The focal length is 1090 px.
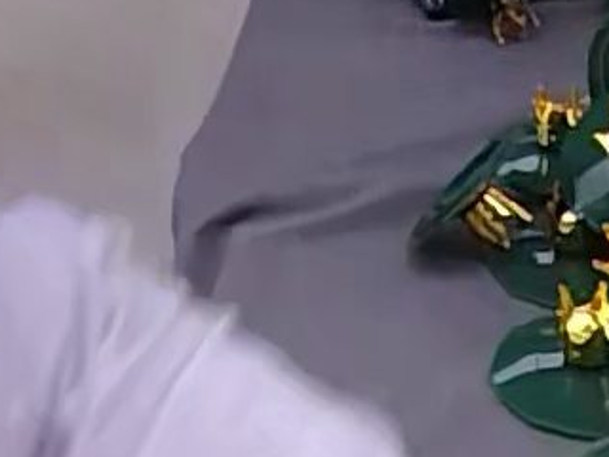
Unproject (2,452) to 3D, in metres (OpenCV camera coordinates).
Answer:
(-0.068, 0.051, 0.246)

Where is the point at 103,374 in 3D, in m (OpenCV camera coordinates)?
(-0.047, 0.034, 0.256)

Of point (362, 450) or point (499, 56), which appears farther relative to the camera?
point (499, 56)

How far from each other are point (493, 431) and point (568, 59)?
1.472 feet

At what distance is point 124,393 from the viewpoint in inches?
10.07

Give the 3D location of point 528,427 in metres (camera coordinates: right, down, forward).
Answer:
(0.089, 0.079, 0.429)

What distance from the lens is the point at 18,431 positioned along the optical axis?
0.807ft

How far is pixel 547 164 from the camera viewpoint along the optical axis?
0.589m

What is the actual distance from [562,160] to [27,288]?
0.371 m

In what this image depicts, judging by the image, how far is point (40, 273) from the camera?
0.267 m

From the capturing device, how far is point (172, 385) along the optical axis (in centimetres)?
26.1

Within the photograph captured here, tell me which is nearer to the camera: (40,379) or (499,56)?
(40,379)

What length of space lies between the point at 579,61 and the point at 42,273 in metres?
0.625

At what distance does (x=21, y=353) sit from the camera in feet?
0.823

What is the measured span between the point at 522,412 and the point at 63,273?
0.245 m

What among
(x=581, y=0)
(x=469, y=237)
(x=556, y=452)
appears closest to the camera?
(x=556, y=452)

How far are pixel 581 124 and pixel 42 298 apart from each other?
365 mm

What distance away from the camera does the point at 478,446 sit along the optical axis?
0.429 meters

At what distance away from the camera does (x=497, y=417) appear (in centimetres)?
43.9

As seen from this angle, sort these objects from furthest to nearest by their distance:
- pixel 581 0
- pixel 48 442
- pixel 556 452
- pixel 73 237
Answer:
1. pixel 581 0
2. pixel 556 452
3. pixel 73 237
4. pixel 48 442

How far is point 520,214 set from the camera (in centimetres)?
52.4

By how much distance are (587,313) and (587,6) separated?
41.2cm

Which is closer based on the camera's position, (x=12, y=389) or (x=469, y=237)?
(x=12, y=389)
